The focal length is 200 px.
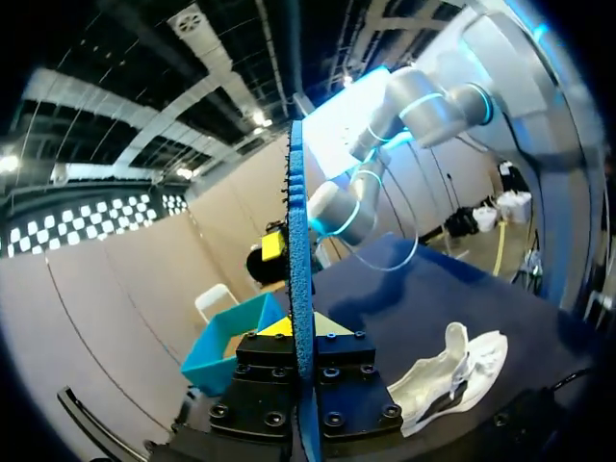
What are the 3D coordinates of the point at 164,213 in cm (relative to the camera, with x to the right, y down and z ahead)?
(-451.0, -71.8, 529.6)

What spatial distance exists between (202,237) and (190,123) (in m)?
3.418

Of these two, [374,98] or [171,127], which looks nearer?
[374,98]

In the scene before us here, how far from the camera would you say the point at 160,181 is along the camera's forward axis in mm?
5159

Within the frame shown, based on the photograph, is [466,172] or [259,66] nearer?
[466,172]

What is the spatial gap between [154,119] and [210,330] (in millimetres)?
4730

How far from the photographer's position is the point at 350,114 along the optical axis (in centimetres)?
146.2

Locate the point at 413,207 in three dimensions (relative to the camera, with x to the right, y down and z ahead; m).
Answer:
(1.247, -0.331, 2.127)

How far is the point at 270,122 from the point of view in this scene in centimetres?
581.1

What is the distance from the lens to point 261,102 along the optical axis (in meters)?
4.751

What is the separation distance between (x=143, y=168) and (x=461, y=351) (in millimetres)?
6605

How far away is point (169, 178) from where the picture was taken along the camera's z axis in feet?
17.883

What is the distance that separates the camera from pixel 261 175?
231.8cm

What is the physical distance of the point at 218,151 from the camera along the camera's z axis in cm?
566.4

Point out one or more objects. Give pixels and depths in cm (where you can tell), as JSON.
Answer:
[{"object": "shoe", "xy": [452, 370]}, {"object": "insole", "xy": [299, 242], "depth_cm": 7.5}]

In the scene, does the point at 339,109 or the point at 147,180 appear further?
the point at 147,180

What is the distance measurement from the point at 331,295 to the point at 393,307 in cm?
30.7

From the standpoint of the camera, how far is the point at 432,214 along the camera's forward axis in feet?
6.882
